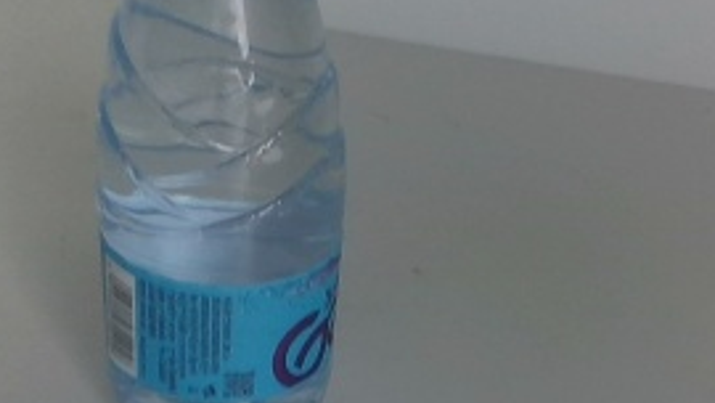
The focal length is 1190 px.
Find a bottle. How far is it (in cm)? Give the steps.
Location: (215, 112)
Edge pixels: (101, 153), (342, 153)
Size in pixels = 342 - 101 = 241 px
Actual size: about 6.3 cm
Depth = focal length * actual size / size in pixels = 1190 * 6.3 / 241 = 31.1 cm
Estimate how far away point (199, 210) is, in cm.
30.2
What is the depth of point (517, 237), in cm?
48.8
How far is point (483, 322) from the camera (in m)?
0.433
